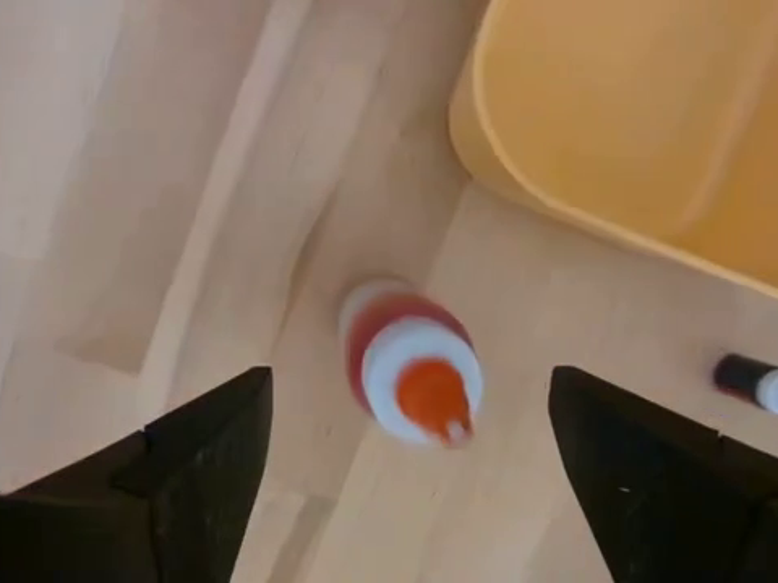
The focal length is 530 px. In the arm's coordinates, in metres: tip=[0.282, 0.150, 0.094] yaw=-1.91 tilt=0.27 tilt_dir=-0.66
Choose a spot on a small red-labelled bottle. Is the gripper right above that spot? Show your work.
Small red-labelled bottle: at (414, 365)
Where the gripper would land: (415, 383)
Gap right in the image ≈ 0.000 m
Gap up in the image ≈ 0.003 m
Image right, in the arm's axes = (cos(yaw), sin(yaw)) = (cos(-1.91), sin(-1.91)) = (-0.333, -0.943)
Image up, in the arm's axes = (-sin(yaw), cos(yaw)) = (0.943, -0.333)
Move = gap right × image right + gap up × image up = 0.000 × (-0.333, -0.943) + 0.003 × (0.943, -0.333) = (0.003, -0.001) m
Goal = tip + move = (0.282, 0.150) + (0.003, -0.001) = (0.285, 0.149) m
Distance to move = √(0.003² + (-0.001)²) = 0.003 m
Lined up (within 0.02 m)? 0.003 < 0.02, so yes
